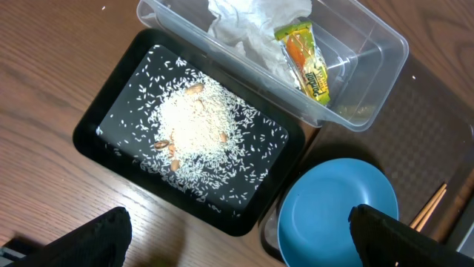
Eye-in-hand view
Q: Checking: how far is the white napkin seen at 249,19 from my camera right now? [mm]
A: About 333 millimeters.
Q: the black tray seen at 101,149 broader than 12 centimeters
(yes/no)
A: Yes.
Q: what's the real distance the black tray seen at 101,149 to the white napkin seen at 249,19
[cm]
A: Roughly 27.7 centimeters in a straight line.
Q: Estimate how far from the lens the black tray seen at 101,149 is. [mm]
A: It's roughly 338 millimeters from the lens.
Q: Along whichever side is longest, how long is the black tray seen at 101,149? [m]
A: That's around 0.298 meters.
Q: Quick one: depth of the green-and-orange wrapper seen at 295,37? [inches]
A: Maybe 13.0 inches.
